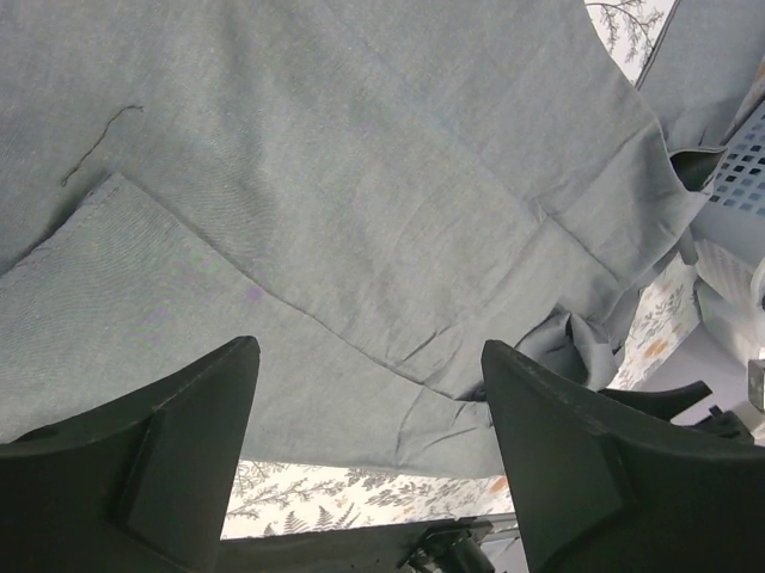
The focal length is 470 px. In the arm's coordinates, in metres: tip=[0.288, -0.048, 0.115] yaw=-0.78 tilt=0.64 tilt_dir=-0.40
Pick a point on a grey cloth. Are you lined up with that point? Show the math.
Grey cloth: pixel (373, 188)
Going straight down, the gripper lands at: (249, 222)
Gap right in the image ≈ 0.066 m
Gap up in the image ≈ 0.001 m
Image right, in the arm's axes = (cos(yaw), sin(yaw)) = (cos(-0.78), sin(-0.78)) = (0.711, -0.703)
Image up, in the arm's axes = (-sin(yaw), cos(yaw)) = (0.703, 0.711)
Move = gap right × image right + gap up × image up = 0.066 × (0.711, -0.703) + 0.001 × (0.703, 0.711) = (0.048, -0.046) m
Target = tip + move = (0.288, -0.048) + (0.048, -0.046) = (0.336, -0.094) m
Distance to move = √(0.048² + (-0.046)²) = 0.066 m
Lined up (within 0.02 m)? 0.066 ≥ 0.02, so no
